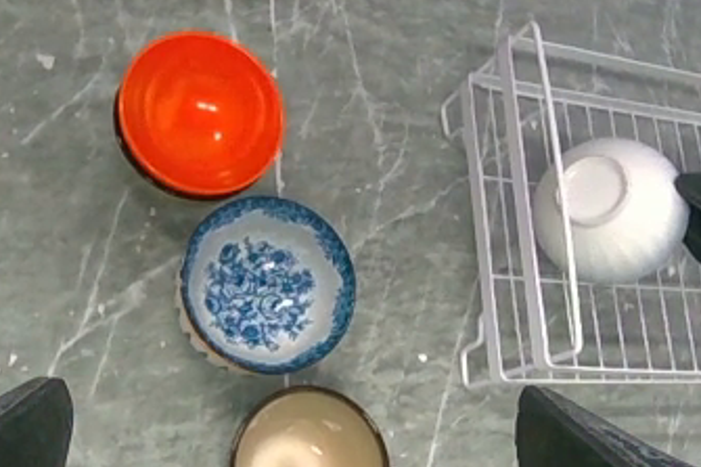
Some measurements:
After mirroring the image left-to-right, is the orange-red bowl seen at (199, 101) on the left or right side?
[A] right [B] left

[A] right

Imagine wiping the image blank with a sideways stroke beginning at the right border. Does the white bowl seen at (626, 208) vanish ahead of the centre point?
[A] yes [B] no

[A] yes

